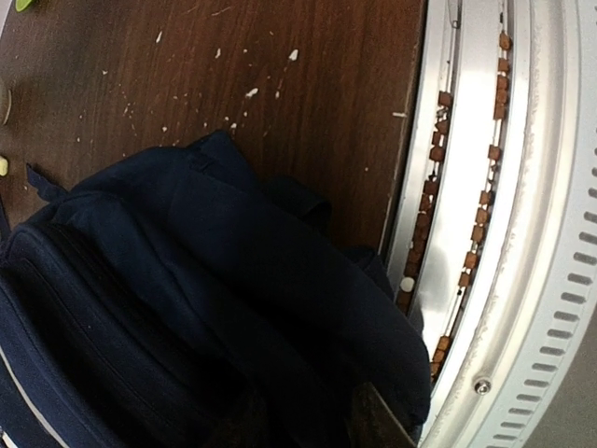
Camera distance of the spot at pixel 419,263? (Unit: centimetres) 15.7 cm.
Could you tell me how far apart the spot at pixel 40,304 and the spot at pixel 419,263 really are? (Unit: centimetres) 17.4 cm.
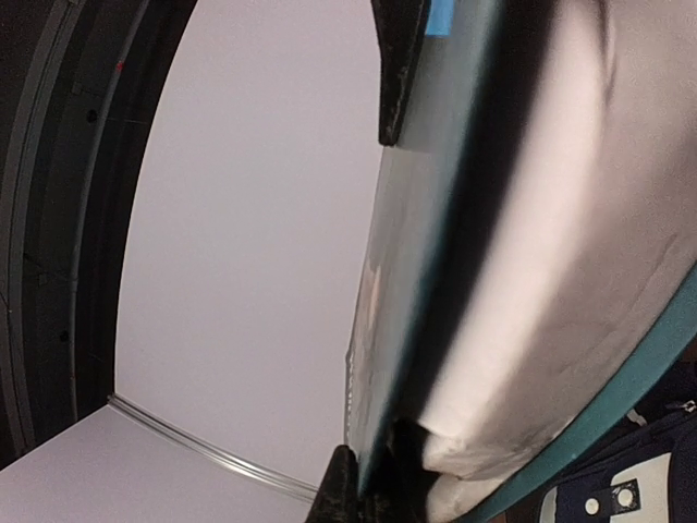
Camera distance of the spot at pixel 301,477? (Unit: centimetres) 76.6 cm.
Could you tell me how far apart the spot at pixel 54,177 and the spot at pixel 569,445 really are? (Unit: centimetres) 302.5 cm.
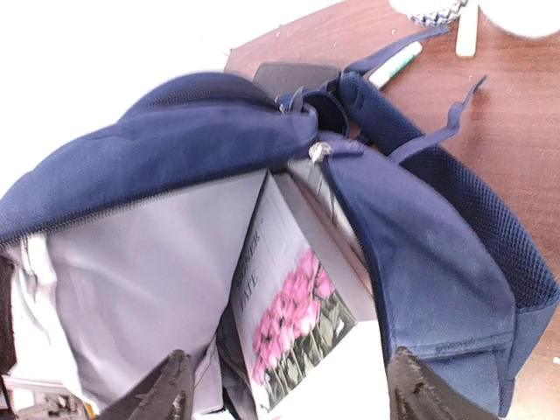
Camera distance of the spot at pixel 142,94? (Unit: centimetres) 64.2 cm.
Could you tell me how far apart the spot at pixel 94,113 and the spot at pixel 472,98 really are? (Unit: centimetres) 71.9 cm.
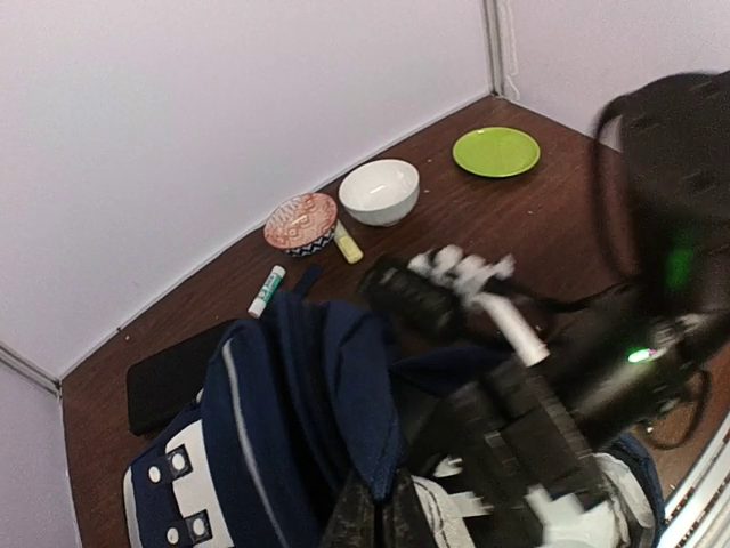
Camera distance of the spot at pixel 94,521? (Unit: centimetres) 39.0 cm.
Could you tell me how far apart the spot at pixel 94,521 and the spot at pixel 92,139 really are? (Unit: centimetres) 56.6 cm.
